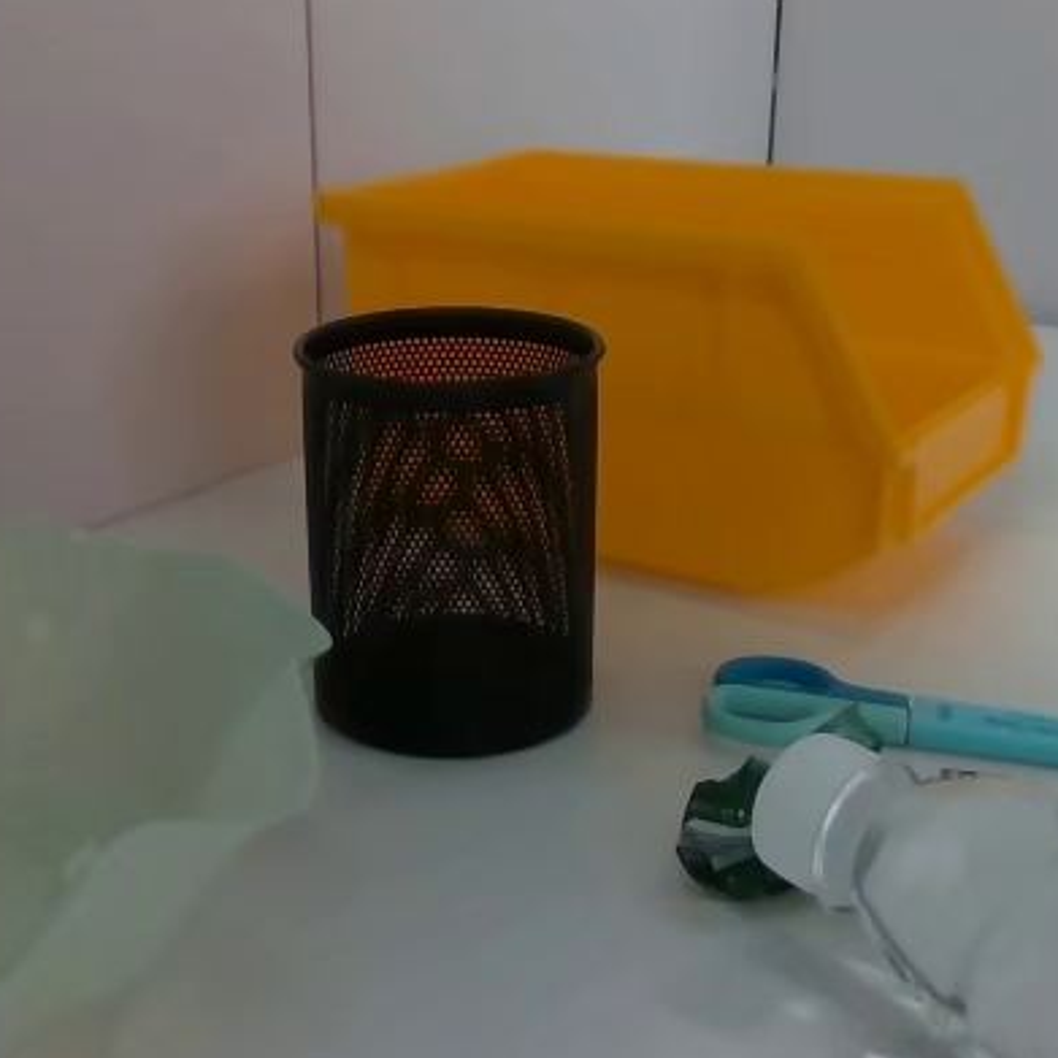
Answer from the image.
the pen holder located at (x=447, y=537) span (meters) ... 0.128
measured depth of the scissors located at (x=943, y=723) (meters) ... 0.431
the pen holder located at (x=447, y=537)_width (meters) ... 0.075
the fruit plate located at (x=161, y=780) depth (from camera) (meters) ... 0.416
